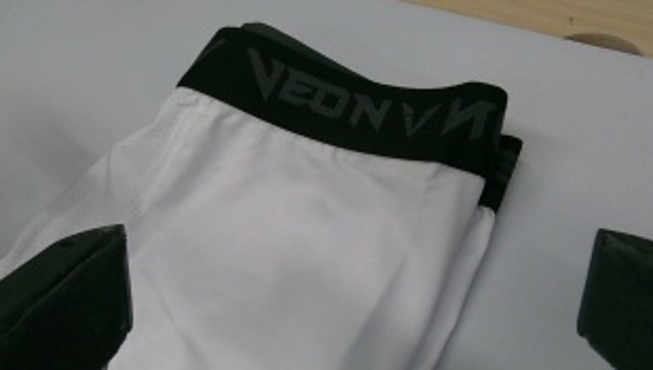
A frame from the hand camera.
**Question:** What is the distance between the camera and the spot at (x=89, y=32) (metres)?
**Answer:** 0.354

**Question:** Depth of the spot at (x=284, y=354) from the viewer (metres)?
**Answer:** 0.165

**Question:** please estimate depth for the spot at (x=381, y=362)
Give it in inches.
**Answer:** 6.2

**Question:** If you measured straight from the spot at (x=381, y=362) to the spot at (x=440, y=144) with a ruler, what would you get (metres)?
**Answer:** 0.083

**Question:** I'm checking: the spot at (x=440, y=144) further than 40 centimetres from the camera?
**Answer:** No.

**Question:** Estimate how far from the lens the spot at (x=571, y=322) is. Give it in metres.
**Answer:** 0.153

